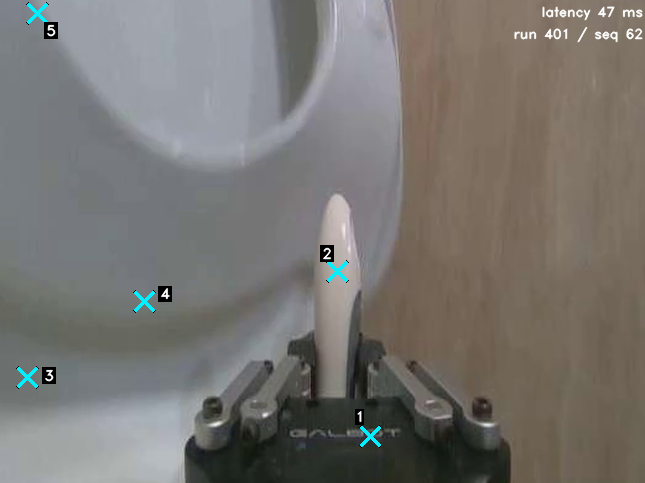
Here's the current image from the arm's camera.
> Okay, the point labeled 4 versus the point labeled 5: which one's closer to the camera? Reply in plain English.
The nearer one is the point labeled 5.
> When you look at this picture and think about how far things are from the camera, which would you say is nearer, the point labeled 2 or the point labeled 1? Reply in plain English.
The point labeled 1, by the look of it.
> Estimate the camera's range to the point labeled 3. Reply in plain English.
18.9 cm from the camera.
